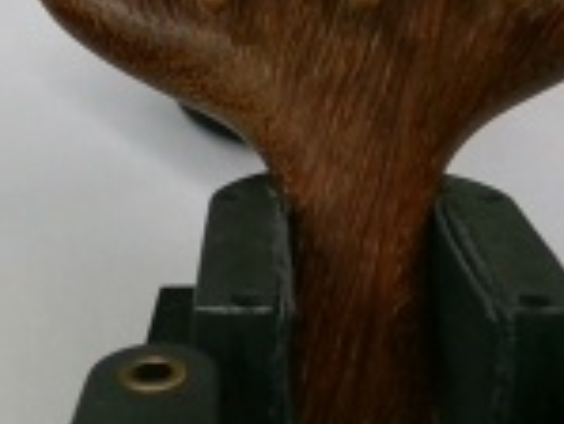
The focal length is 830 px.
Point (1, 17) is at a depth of 334 millimeters.
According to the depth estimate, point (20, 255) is 252 millimeters from the camera.
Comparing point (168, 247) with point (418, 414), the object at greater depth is point (168, 247).
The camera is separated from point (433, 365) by 90 millimeters.
